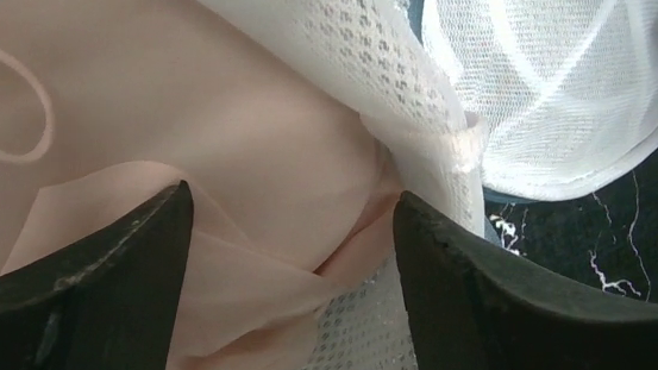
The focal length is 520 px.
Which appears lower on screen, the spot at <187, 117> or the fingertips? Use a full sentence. The fingertips are lower in the picture.
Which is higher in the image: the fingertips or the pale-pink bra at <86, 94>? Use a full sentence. In the image, the pale-pink bra at <86, 94> appears higher than the fingertips.
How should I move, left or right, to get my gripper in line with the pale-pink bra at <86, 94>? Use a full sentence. In this image, the pale-pink bra at <86, 94> sits on the gripper's left.
